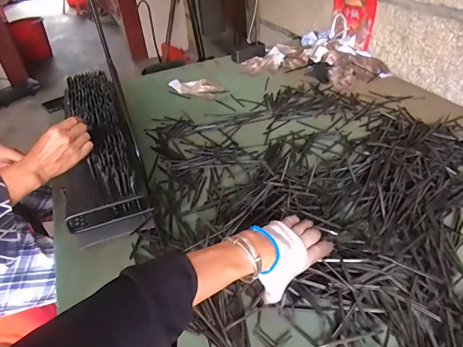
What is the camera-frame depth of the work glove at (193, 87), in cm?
115.5
